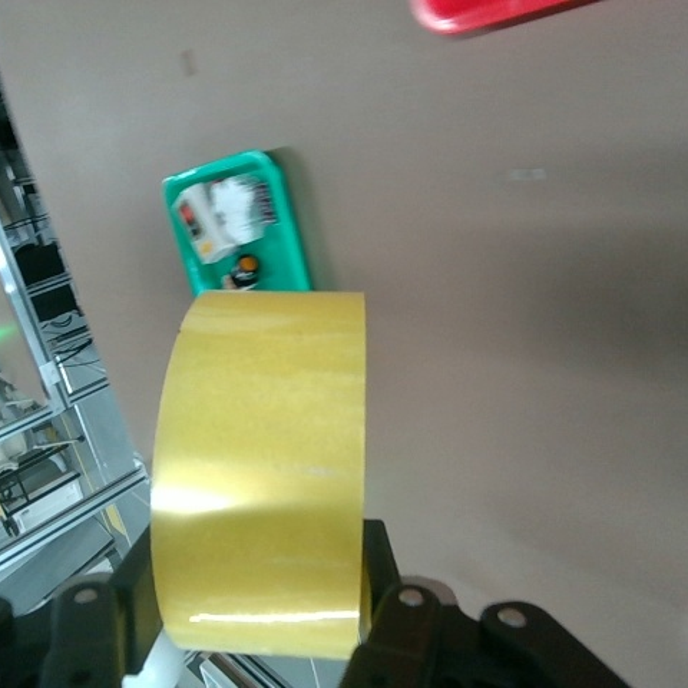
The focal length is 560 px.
the roll_width (millimetres): 55
the roll length (millimetres): 96
